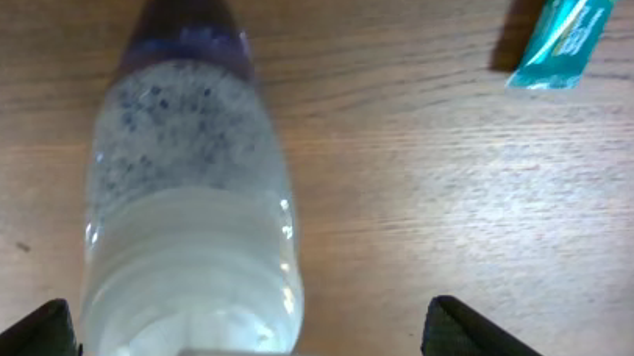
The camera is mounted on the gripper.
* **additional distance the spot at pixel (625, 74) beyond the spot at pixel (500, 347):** 15.7 cm
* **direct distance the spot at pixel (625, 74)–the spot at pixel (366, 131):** 11.6 cm
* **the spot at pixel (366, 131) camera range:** 22.3 cm
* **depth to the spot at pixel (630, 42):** 22.6 cm
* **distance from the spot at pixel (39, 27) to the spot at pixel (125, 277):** 12.9 cm
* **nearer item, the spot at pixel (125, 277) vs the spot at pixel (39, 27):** the spot at pixel (125, 277)
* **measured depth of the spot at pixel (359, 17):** 19.7 cm
